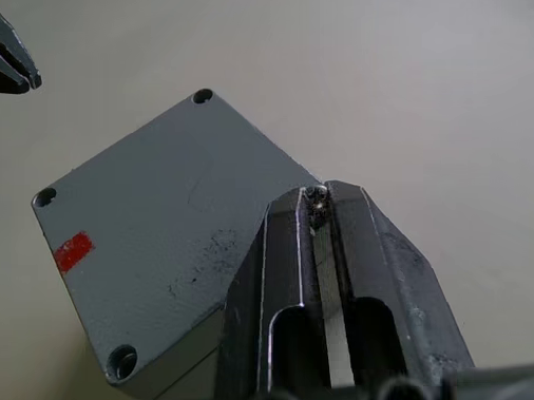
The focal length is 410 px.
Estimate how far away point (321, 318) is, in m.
0.067
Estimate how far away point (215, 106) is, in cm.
13.8
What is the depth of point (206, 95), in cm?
14.4
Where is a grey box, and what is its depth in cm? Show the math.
Pixel: (151, 226)
Endpoints: (76, 309), (296, 165)
Apparent span = √((296 − 76)² + (309 − 165)²) = 263 px
Actual span ≈ 6.7 cm
Depth = focal length × actual span ÷ apparent span = 410 × 6.7 ÷ 263 = 10.4 cm
